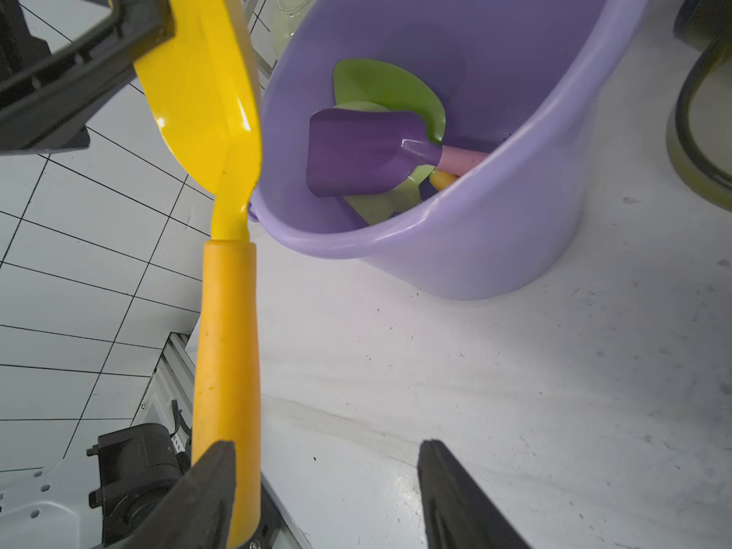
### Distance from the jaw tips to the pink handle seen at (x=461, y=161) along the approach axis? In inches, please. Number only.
7.4

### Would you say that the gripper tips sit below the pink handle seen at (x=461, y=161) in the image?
yes

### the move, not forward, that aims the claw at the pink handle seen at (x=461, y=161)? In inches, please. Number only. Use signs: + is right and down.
[4.0, -2.2]

